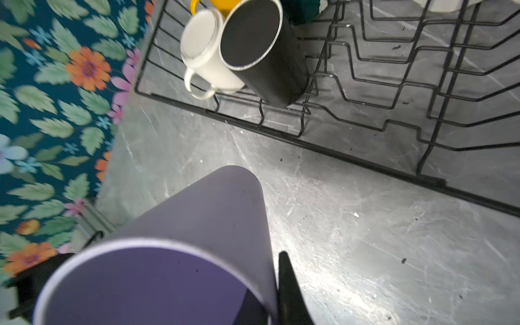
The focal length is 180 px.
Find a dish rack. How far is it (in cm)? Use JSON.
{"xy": [414, 114], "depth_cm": 21.6}
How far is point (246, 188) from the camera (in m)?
0.13
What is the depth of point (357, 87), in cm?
24.8
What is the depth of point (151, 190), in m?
0.42
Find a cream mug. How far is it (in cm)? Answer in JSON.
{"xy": [203, 31], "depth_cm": 24.8}
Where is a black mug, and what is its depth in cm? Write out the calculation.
Position in the image: (259, 49)
Opposite edges: (229, 69), (296, 38)
Apparent size = √((296 − 229)² + (69 − 38)²) = 74 px
Physical size ≈ 8.0 cm
Depth = focal length × physical size / apparent size = 180 × 8.0 / 74 = 19.5 cm
